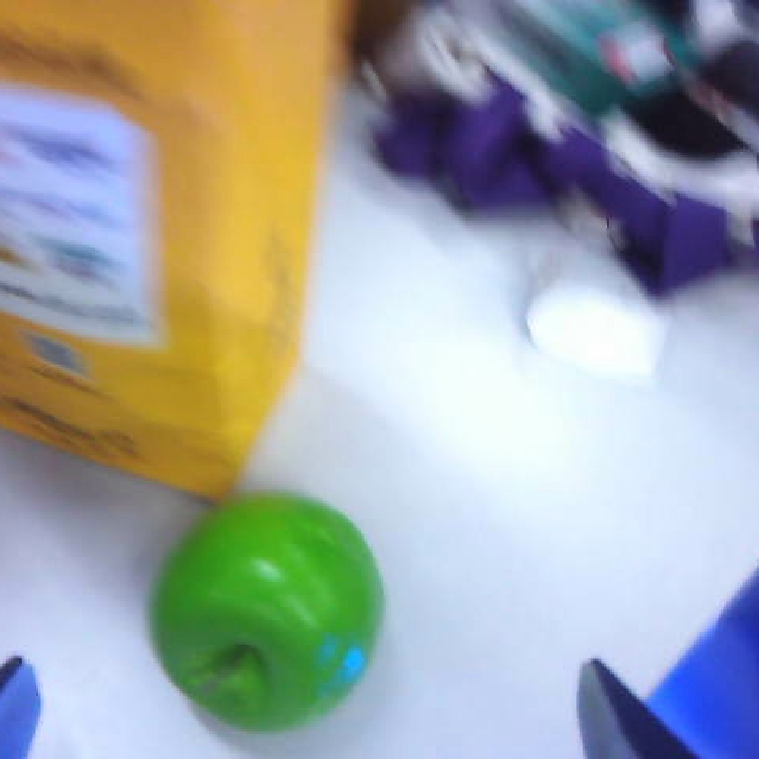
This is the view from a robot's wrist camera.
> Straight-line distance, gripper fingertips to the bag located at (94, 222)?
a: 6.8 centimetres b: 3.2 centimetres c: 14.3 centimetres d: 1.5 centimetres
c
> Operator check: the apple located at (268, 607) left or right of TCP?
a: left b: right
a
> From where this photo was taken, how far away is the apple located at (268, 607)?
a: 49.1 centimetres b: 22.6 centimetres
b
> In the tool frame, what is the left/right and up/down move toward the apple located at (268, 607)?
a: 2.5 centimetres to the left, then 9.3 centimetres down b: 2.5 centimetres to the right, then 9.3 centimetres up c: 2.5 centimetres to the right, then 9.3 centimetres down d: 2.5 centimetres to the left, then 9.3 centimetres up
a
